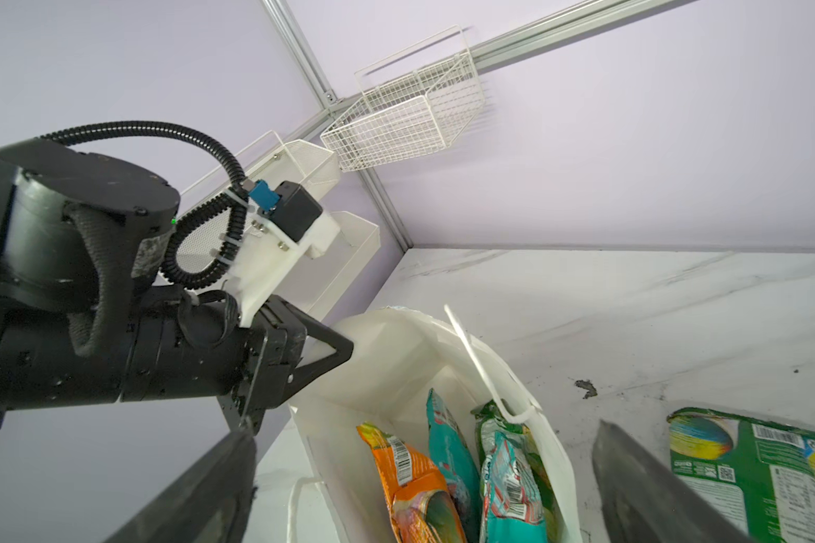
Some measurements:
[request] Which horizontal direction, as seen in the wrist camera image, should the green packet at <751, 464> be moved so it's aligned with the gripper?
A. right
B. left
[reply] B. left
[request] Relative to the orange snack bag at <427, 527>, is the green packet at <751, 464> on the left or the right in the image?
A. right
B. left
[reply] A. right
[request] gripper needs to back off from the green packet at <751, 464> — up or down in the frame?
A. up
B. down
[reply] A. up
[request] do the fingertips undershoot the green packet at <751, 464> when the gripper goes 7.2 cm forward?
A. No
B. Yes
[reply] B. Yes
